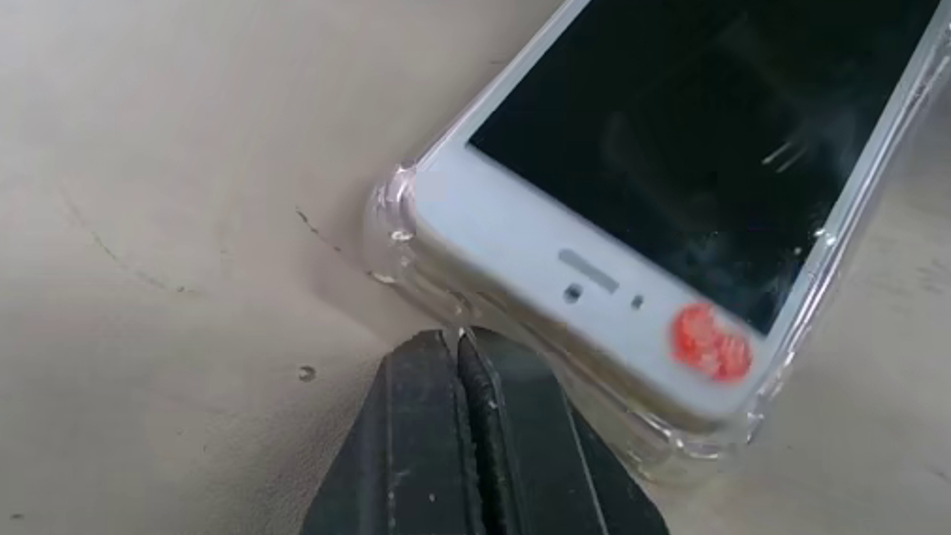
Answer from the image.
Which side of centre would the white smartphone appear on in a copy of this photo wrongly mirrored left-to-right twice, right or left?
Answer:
right
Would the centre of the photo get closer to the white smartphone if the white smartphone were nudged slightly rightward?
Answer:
no
